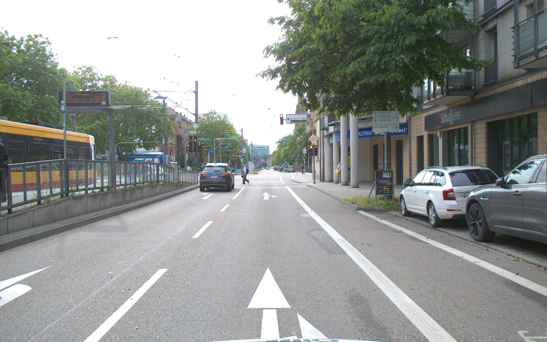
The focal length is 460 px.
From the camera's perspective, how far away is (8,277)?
6193mm

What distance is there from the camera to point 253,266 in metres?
7.04

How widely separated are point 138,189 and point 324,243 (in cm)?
1109

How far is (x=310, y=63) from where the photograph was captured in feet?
51.5

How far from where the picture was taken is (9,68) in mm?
56917

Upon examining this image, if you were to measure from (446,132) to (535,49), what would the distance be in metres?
11.0

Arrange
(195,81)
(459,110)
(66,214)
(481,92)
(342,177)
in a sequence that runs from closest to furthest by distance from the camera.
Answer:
(66,214), (481,92), (459,110), (342,177), (195,81)

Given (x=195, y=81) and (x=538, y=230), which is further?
(x=195, y=81)

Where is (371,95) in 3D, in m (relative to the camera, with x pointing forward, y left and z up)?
(17.44, -3.56, 2.61)

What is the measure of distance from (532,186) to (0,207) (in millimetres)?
9850

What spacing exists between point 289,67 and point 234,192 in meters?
9.85

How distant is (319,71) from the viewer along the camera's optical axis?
15913mm

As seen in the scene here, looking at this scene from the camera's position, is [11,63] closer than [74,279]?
No

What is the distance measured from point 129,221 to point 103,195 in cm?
215

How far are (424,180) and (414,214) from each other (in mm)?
1983

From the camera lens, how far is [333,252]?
319 inches

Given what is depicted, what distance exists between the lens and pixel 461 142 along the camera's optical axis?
22787 millimetres

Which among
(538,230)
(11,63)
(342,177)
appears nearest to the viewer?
(538,230)

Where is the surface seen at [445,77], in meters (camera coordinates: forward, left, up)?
(17.07, -6.21, 3.21)

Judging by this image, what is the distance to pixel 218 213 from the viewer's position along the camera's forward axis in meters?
14.8

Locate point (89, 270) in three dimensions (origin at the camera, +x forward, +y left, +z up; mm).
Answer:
(6705, 2751, -1422)

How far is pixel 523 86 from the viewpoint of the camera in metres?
16.1

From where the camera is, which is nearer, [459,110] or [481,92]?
[481,92]
